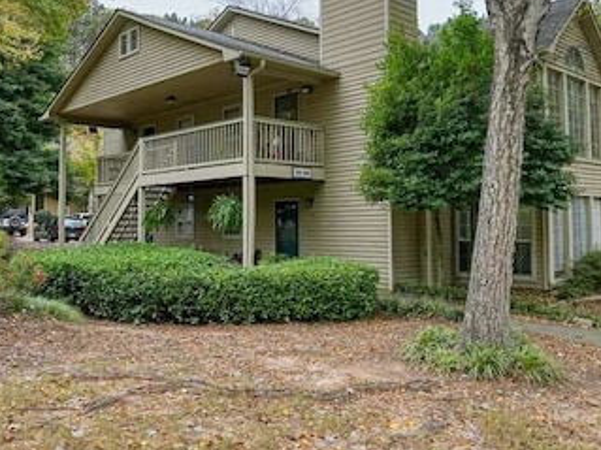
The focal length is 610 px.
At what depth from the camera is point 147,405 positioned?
17.2 feet

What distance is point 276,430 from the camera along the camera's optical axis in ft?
15.7

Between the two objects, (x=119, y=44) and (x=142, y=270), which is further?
(x=119, y=44)

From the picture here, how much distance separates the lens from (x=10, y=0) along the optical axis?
14840mm

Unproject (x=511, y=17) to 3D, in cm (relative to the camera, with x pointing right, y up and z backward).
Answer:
(239, 234, -663)

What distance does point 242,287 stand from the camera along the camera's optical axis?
9.88 metres

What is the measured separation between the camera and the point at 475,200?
10919 millimetres

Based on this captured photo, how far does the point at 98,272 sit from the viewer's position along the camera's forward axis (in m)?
10.3

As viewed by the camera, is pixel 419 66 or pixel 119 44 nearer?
pixel 419 66

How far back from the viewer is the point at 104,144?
23.1 metres

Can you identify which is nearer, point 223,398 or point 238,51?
point 223,398

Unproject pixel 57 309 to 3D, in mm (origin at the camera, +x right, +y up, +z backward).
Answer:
(-3463, -1187, -9243)

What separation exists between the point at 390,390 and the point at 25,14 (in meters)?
13.8

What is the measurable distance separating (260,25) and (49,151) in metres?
13.0

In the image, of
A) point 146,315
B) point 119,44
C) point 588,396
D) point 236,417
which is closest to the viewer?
point 236,417

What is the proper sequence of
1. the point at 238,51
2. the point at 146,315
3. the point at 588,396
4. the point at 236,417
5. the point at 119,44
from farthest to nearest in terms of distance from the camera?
the point at 119,44
the point at 238,51
the point at 146,315
the point at 588,396
the point at 236,417

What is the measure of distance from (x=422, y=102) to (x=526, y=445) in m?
7.36

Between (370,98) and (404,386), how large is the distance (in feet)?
23.4

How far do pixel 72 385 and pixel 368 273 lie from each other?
605cm

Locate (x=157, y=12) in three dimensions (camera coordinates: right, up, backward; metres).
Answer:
(-11.64, 17.51, -50.05)

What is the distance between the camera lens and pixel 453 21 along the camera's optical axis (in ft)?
35.1

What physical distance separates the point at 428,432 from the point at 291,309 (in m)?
5.39

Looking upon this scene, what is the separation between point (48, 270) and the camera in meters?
10.9
